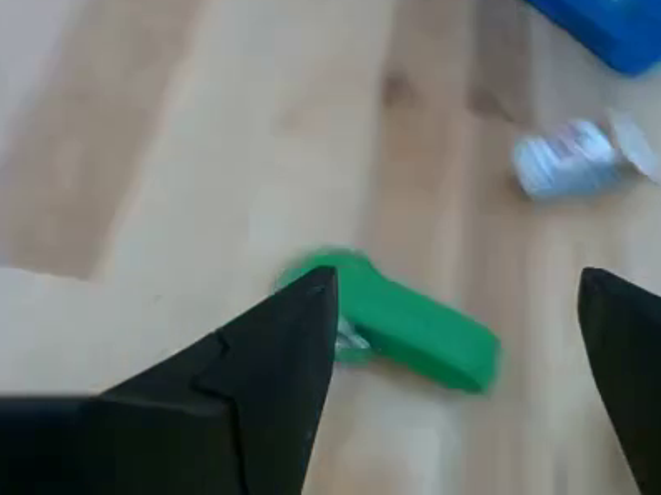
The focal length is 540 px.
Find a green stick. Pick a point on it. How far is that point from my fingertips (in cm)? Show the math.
Where the fingertips would meet: pixel (460, 290), depth ≈ 10.9 cm
Green stick: pixel (400, 330), depth ≈ 17.7 cm
Ahead = object depth - fingertip depth = 17.7 - 10.9 = 6.8 cm
Right of the fingertips ≈ -1.3 cm
Down from the fingertips ≈ 2.5 cm
Straight-line distance = √(ahead² + right² + down²) = √(6.8² + (-1.3)² + 2.5²) = 7.4 cm
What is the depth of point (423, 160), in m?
0.25
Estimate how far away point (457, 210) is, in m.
0.24
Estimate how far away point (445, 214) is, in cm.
23.9
